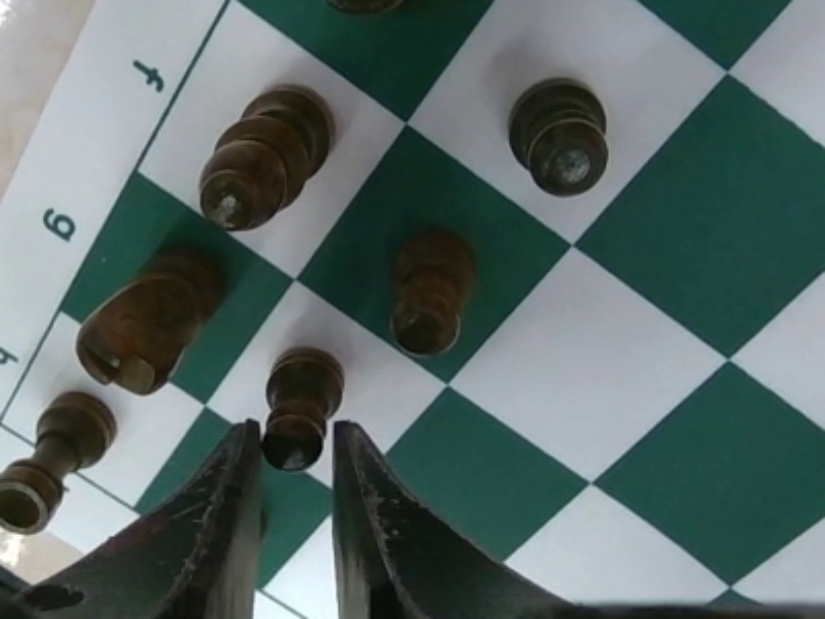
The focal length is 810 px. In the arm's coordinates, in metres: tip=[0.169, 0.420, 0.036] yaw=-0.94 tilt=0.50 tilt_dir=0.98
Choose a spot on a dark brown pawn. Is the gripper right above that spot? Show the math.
Dark brown pawn: at (77, 426)
Spot straight below the gripper: (297, 438)
Error right in the picture ≈ -0.051 m
Error up in the picture ≈ -0.011 m
Picture right, in the arm's axes = (cos(yaw), sin(yaw)) = (cos(-0.94), sin(-0.94)) = (0.590, -0.808)
Picture up, in the arm's axes = (-sin(yaw), cos(yaw)) = (0.808, 0.590)
Move = error right × picture right + error up × picture up = -0.051 × (0.590, -0.808) + (-0.011) × (0.808, 0.590) = (-0.039, 0.035) m
Goal = tip + move = (0.169, 0.420) + (-0.039, 0.035) = (0.130, 0.455) m
Distance to move = √((-0.039)² + 0.035²) = 0.052 m
Lined up (within 0.02 m)? 0.052 ≥ 0.02, so no
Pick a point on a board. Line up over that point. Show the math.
Board: at (704, 393)
Spot straight below the gripper: (297, 438)
Error right in the picture ≈ 0.074 m
Error up in the picture ≈ 0.007 m
Picture right, in the arm's axes = (cos(yaw), sin(yaw)) = (cos(-0.94), sin(-0.94)) = (0.590, -0.808)
Picture up, in the arm's axes = (-sin(yaw), cos(yaw)) = (0.808, 0.590)
Move = error right × picture right + error up × picture up = 0.074 × (0.590, -0.808) + 0.007 × (0.808, 0.590) = (0.049, -0.056) m
Goal = tip + move = (0.169, 0.420) + (0.049, -0.056) = (0.218, 0.364) m
Distance to move = √(0.049² + (-0.056)²) = 0.074 m
Already lined up (within 0.02 m)? 0.074 ≥ 0.02, so no
